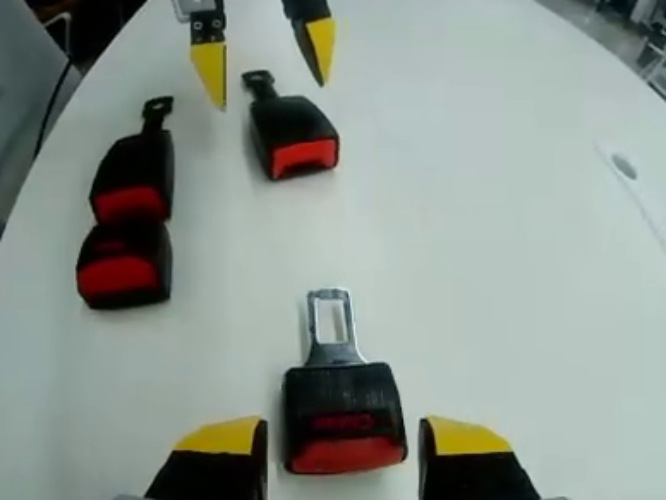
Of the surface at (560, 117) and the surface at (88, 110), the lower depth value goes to the surface at (88, 110).
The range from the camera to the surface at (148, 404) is 5.9 inches.
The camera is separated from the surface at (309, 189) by 9.9 inches.
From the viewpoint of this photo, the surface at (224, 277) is 7.9 inches away.
